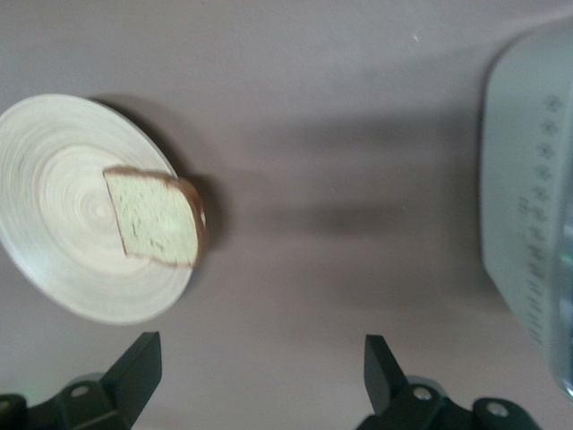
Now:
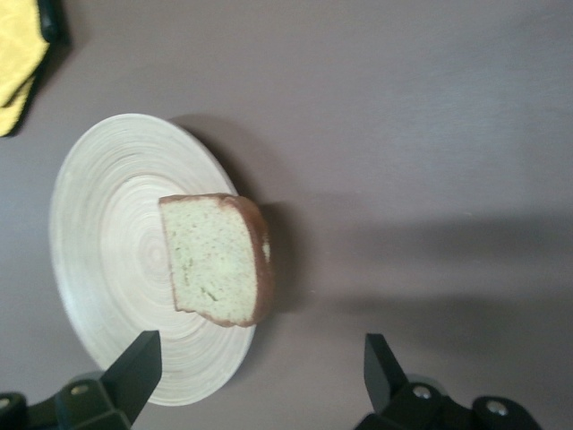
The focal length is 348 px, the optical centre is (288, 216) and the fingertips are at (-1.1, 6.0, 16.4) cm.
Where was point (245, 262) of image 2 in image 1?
[188, 226]
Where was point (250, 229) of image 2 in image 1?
[191, 205]
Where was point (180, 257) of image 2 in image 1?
[128, 216]
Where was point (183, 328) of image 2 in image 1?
[133, 265]
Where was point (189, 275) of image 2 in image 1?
[137, 230]
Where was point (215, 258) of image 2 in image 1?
[162, 220]
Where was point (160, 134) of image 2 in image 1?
[98, 115]
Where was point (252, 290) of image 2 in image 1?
[194, 244]
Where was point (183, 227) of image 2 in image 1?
[131, 195]
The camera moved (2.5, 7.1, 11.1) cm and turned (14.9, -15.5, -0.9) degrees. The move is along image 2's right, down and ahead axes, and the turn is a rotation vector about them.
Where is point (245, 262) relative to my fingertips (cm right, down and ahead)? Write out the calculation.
In image 1: (188, 226)
Lens distortion: small
Without the rotation = (188, 226) rotated by (-14.9, 15.5, 0.9) degrees = (282, 317)
Shift in y = 317 - 262 = 55 px
Pixels from centre = 317 - 216 = 101 px
Depth = (focal length * move down - pixels from centre * move ahead) / shift = (348 * 7.1 - 101 * 11.1) / 55 = (2470.8 - 1121.1) / 55 = 1349.7 / 55 = 24.5 cm
Right of the camera = (x - centre x) * depth / focal length = (245 - 288) * 24.5 / 348 = -3.0 cm
Down from the camera = (y - centre y) * depth / focal length = (262 - 216) * 24.5 / 348 = 3.2 cm
From the fingertips = (right, down, depth) - fingertips = (-3.0, 3.2, 24.5) - (-1.1, 6.0, 16.4) = (-1.9, -2.8, 8.1) cm
Is that point where the fingertips would close? no
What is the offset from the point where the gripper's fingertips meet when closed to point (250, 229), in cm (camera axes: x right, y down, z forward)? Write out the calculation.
In image 1: (191, 205)
Lens distortion: small
Without the rotation = (191, 205) rotated by (-14.9, 15.5, 0.9) degrees = (286, 295)
Shift in y = 295 - 229 = 66 px
Pixels from centre = 295 - 216 = 79 px
Depth = (focal length * move down - pixels from centre * move ahead) / shift = (348 * 7.1 - 79 * 11.1) / 66 = (2470.8 - 876.9) / 66 = 1593.9 / 66 = 24.2 cm
Right of the camera = (x - centre x) * depth / focal length = (250 - 288) * 24.2 / 348 = -2.6 cm
Down from the camera = (y - centre y) * depth / focal length = (229 - 216) * 24.2 / 348 = 0.9 cm
From the fingertips = (right, down, depth) - fingertips = (-2.6, 0.9, 24.2) - (-1.1, 6.0, 16.4) = (-1.5, -5.1, 7.8) cm
Is that point where the fingertips would close? no
